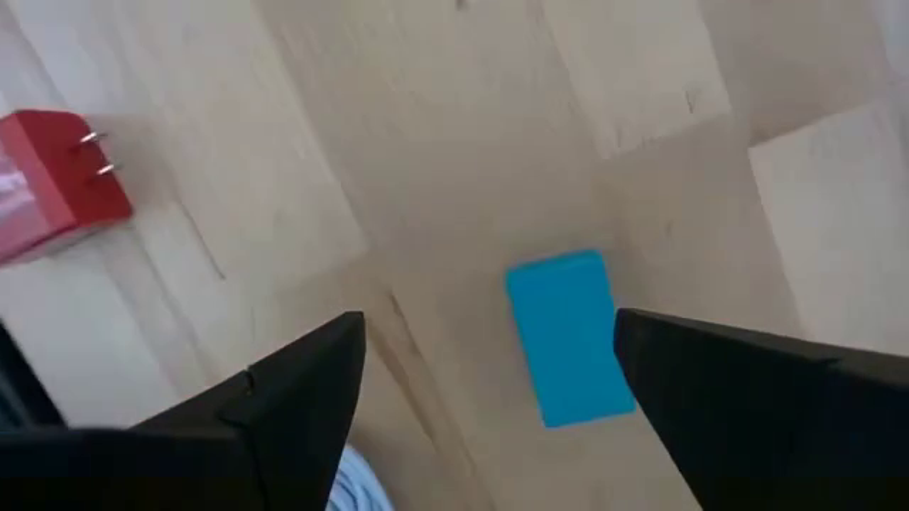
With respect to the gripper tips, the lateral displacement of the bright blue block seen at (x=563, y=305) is 1 in right.
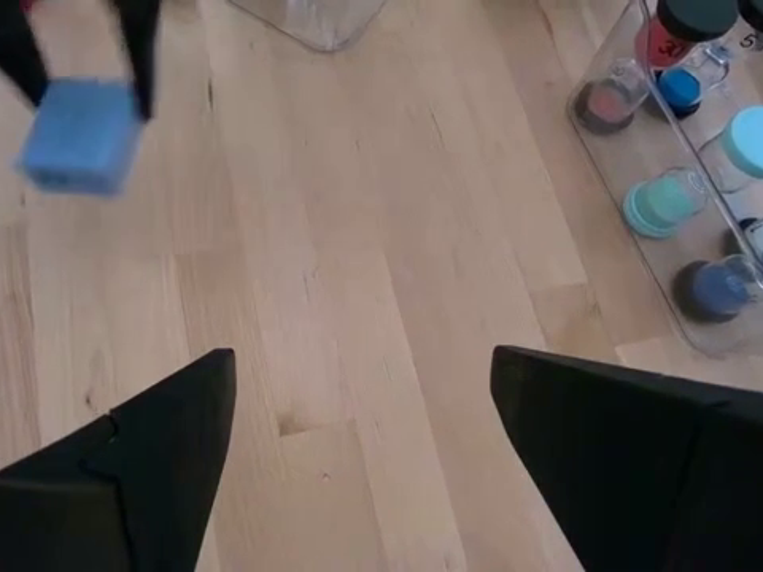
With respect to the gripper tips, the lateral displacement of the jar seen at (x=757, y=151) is 9 in right.
